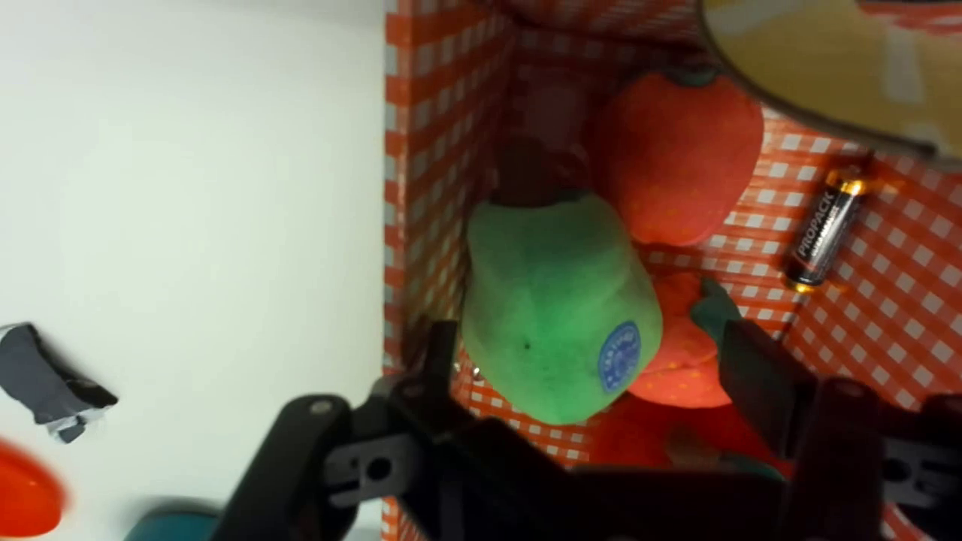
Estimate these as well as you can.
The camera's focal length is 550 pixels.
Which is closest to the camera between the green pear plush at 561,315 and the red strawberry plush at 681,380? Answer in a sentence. Of the two, the green pear plush at 561,315 and the red strawberry plush at 681,380, the one nearest the camera is the green pear plush.
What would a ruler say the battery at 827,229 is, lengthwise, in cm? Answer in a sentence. The longest side of the battery at 827,229 is approximately 4.8 centimeters.
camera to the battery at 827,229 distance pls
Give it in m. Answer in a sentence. From where the picture was taken, the battery at 827,229 is about 0.199 meters away.
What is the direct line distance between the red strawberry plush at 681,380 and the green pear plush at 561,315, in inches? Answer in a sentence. Measured in 3D, the distance from the red strawberry plush at 681,380 to the green pear plush at 561,315 is 2.7 inches.
